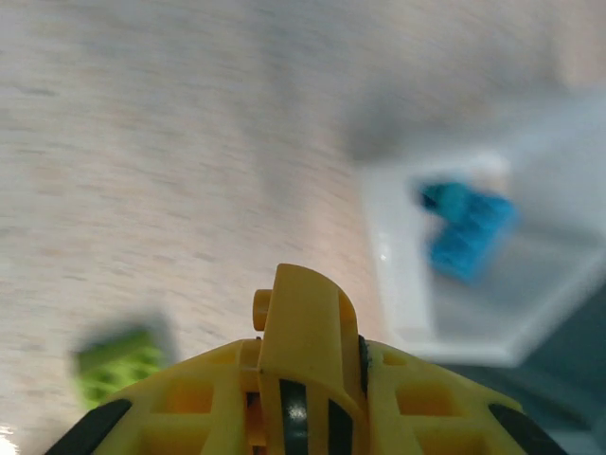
Compute the depth of the surface at (302, 40) in camera coordinates. (in centimetres)
Answer: around 18.0 cm
Estimate depth: the surface at (314, 144). (in centimetres)
Answer: around 19.6 cm
Estimate depth: the yellow lego at (298, 313). (in centimetres)
Answer: around 8.1 cm
quick q: the surface at (301, 283) under 14 cm from the cam? Yes or no?
Answer: yes
